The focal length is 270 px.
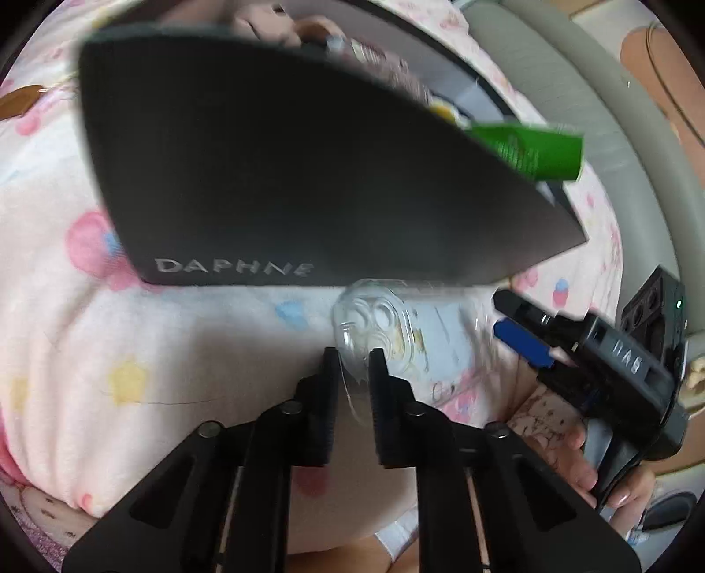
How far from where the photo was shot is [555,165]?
0.083m

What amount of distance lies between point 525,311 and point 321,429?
0.135 metres

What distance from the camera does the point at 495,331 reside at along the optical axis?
0.658ft

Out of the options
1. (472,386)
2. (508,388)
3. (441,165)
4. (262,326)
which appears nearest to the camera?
(441,165)

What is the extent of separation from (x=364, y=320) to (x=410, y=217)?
0.227 feet

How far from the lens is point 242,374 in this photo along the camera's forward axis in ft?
0.334

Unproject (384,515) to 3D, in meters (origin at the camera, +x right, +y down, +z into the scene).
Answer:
(0.019, 0.131, 0.114)

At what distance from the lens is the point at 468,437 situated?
6.9 cm

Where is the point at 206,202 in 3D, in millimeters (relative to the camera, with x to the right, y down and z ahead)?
(-38, -23, 63)

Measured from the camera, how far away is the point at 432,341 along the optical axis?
172mm

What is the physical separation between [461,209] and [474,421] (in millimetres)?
171

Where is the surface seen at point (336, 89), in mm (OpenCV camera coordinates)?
(-3, -37, 41)

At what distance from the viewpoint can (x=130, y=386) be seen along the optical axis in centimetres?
7.2

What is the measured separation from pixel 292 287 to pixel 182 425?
0.083 metres

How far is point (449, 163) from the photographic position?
0.067 meters

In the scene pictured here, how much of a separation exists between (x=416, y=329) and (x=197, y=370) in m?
0.127

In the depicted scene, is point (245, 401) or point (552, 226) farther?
point (552, 226)

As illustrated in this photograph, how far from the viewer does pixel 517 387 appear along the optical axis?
0.232 m

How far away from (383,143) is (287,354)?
0.310 ft

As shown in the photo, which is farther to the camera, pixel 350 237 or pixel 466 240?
pixel 466 240

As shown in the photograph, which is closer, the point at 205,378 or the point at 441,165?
the point at 441,165

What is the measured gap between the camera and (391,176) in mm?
70

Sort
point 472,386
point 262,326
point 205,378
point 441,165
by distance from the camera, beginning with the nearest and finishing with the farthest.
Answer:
point 441,165 → point 205,378 → point 262,326 → point 472,386
